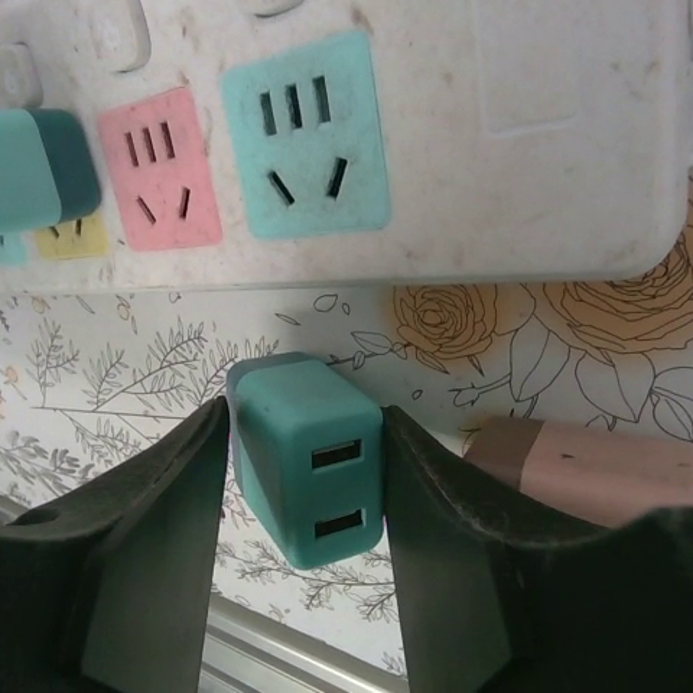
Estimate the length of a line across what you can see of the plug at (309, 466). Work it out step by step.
Actual size ≈ 5.7 cm
Edge pixels: (300, 353), (317, 566)
Size in the image = sqrt((317 - 300)^2 + (566 - 353)^2) = 214 px
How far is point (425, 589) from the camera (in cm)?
8.9
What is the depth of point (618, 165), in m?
0.081
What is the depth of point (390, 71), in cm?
9.4
